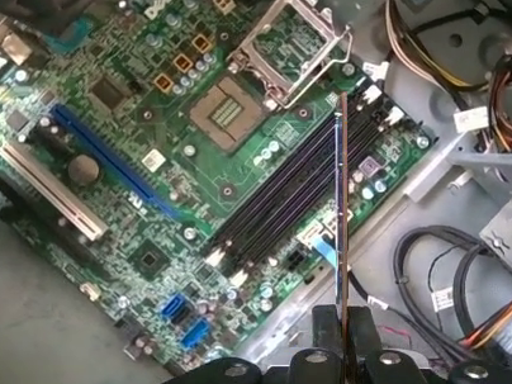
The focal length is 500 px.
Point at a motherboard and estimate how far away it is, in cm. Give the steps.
Position in the image: (159, 156)
Edges: (64, 272), (324, 14)
Size in pixels = √((324 - 64)² + (272 - 14)²) = 366 px
True size ≈ 24.9 cm
Distance = focal length · true size / size in pixels = 500 · 24.9 / 366 = 34.0 cm
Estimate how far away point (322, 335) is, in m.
0.141
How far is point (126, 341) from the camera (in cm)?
34.2
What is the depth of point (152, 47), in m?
0.341
